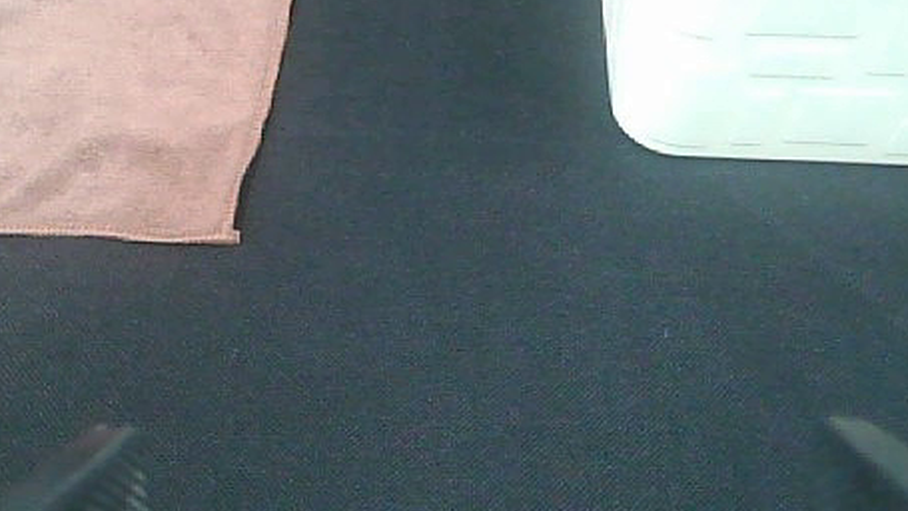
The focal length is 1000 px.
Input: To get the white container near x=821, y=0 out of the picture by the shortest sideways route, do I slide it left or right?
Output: right
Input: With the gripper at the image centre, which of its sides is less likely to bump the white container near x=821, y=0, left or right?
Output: left
